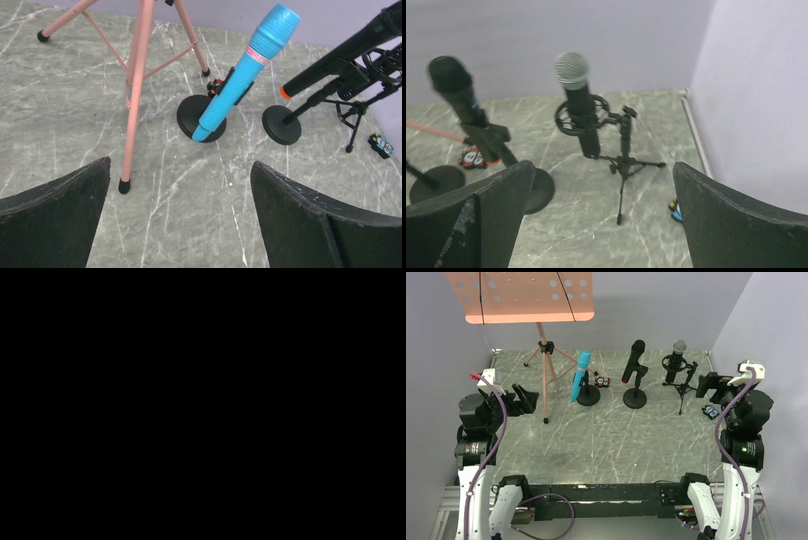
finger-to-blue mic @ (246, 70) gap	23 centimetres.
